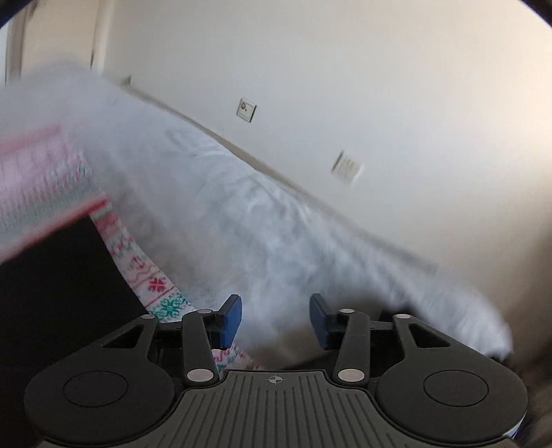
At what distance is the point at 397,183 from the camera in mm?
819

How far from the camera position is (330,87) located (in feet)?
2.508

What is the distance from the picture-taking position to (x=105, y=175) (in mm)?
255

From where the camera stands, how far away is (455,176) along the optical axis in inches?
27.57

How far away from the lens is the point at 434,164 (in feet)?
2.360

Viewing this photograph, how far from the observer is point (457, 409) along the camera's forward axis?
0.122 ft

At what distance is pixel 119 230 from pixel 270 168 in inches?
35.41

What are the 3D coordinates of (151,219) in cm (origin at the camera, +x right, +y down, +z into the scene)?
(-13.0, -2.0, 23.6)

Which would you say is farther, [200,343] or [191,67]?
[191,67]

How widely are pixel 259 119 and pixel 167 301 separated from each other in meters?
0.952

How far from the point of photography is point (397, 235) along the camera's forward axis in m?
0.911

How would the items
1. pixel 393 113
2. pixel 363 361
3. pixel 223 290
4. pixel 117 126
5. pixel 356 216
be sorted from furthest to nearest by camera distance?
pixel 356 216
pixel 393 113
pixel 117 126
pixel 223 290
pixel 363 361

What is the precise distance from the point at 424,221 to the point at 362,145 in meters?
0.356

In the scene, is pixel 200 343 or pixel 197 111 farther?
pixel 197 111

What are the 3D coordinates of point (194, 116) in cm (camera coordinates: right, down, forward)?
(-44.0, -63.0, 115.0)

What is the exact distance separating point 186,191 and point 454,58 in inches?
33.95

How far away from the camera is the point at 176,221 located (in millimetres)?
243
